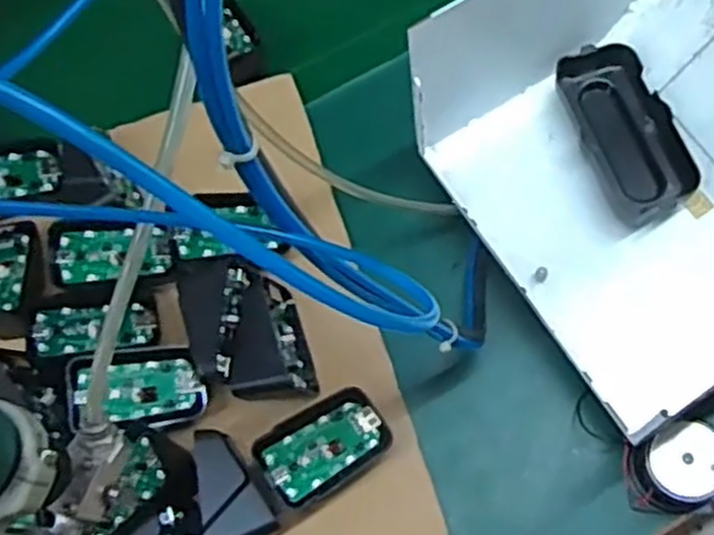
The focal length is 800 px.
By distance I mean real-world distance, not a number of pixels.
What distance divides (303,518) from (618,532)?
176 mm

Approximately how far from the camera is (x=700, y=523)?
1075mm

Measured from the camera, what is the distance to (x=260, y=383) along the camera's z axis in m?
0.449

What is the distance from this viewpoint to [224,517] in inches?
16.48

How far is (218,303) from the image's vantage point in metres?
0.462

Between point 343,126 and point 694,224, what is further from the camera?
point 343,126

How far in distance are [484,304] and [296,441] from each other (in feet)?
0.455

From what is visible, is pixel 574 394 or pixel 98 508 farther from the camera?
pixel 574 394

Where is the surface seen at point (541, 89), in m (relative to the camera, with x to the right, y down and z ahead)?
(0.117, -0.113, 0.497)

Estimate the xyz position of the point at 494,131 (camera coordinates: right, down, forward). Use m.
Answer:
(0.085, -0.085, 0.491)

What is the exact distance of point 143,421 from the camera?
1.494 ft

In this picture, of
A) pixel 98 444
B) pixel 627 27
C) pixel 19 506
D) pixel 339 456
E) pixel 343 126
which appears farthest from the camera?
pixel 343 126

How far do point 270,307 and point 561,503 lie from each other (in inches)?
7.80

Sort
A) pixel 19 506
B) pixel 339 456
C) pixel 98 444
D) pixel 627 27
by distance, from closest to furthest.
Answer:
pixel 19 506, pixel 98 444, pixel 339 456, pixel 627 27

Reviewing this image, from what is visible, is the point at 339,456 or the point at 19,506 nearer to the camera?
the point at 19,506

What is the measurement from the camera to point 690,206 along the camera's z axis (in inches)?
18.16

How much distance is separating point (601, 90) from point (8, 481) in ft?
1.254

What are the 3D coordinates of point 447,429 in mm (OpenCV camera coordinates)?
(53, 96, 466)

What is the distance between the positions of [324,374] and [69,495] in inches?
7.19

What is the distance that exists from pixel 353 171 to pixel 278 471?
0.678ft

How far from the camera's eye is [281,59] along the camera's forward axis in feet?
1.904

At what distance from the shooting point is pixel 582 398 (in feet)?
1.489

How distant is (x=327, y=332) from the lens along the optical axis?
488mm
